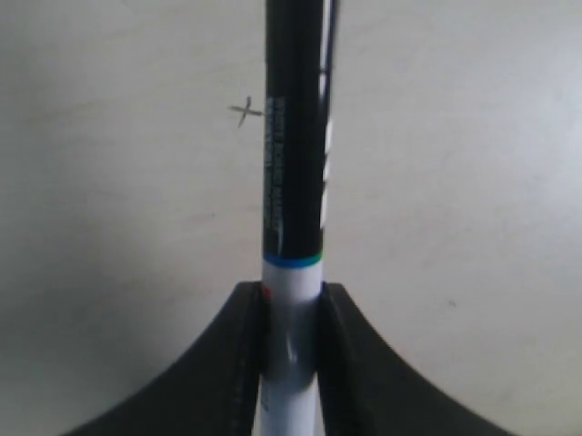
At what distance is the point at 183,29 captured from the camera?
0.130 m

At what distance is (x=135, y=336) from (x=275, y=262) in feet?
0.221

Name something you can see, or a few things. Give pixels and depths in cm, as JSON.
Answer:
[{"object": "small pencilled cross", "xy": [244, 111], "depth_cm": 13.8}]

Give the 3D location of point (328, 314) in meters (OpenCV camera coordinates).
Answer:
(0.009, 0.025, 0.097)

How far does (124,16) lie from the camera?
125 millimetres

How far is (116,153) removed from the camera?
0.424ft

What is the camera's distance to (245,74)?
137 millimetres

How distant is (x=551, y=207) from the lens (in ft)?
0.591

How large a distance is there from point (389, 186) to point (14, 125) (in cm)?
11.6

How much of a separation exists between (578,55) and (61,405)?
0.712 ft

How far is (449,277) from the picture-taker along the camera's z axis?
170mm

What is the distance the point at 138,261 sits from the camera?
0.443ft

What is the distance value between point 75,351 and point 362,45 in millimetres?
130

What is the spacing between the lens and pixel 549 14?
167 mm

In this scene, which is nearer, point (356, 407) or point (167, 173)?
point (356, 407)

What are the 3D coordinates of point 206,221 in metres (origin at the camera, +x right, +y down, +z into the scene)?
(-0.026, 0.007, 0.140)

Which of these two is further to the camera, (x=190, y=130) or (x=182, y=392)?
(x=190, y=130)

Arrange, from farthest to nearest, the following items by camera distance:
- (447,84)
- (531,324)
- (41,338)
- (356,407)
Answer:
(531,324) → (447,84) → (41,338) → (356,407)
